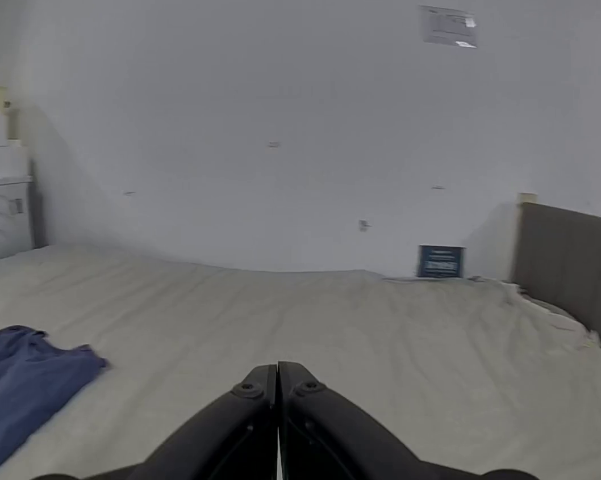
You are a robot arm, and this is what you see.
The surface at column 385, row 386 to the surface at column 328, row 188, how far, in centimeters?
Approximately 77.9 centimeters.
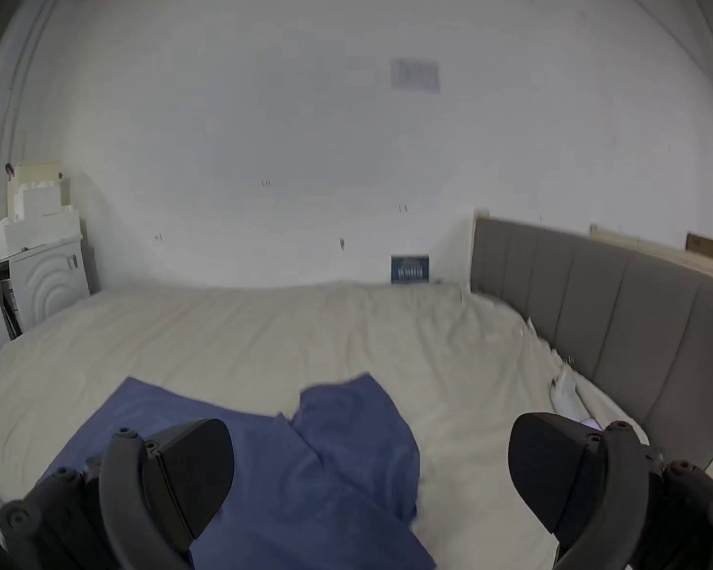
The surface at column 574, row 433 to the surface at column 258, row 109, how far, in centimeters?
Approximately 138.1 centimeters.
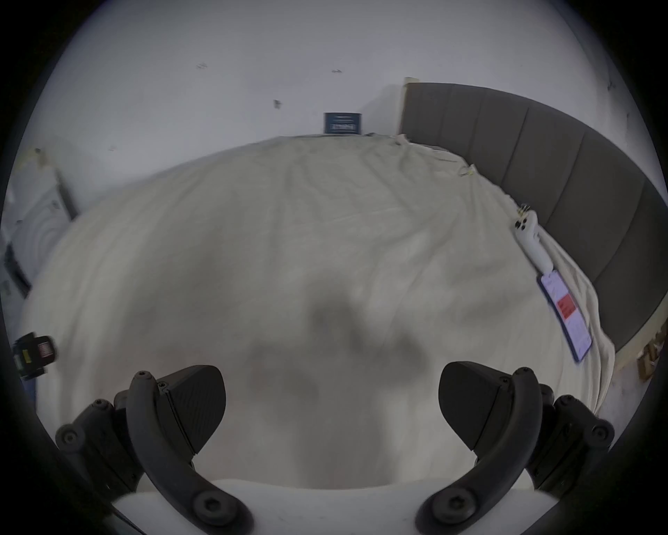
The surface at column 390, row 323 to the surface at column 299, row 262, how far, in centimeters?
Approximately 11.5 centimeters.
